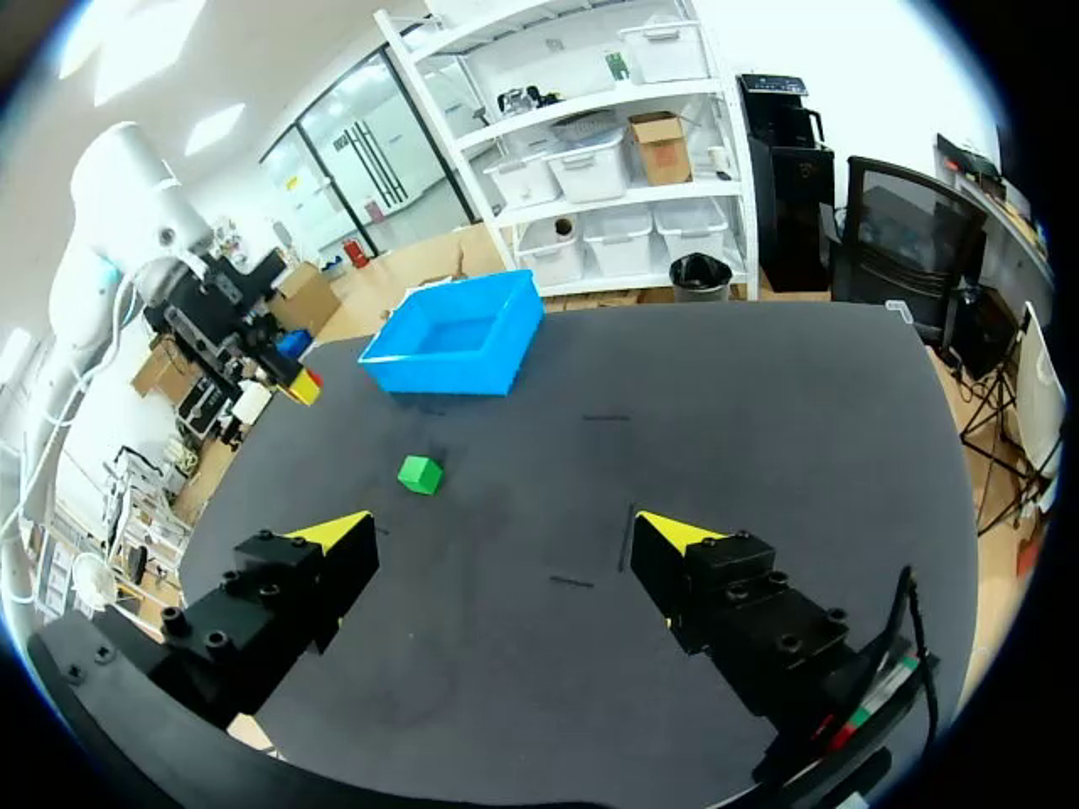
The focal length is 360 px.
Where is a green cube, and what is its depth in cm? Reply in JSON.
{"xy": [418, 477], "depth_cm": 34.4}
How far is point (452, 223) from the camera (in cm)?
344.0
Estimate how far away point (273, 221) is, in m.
3.424
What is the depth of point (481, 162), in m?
2.969
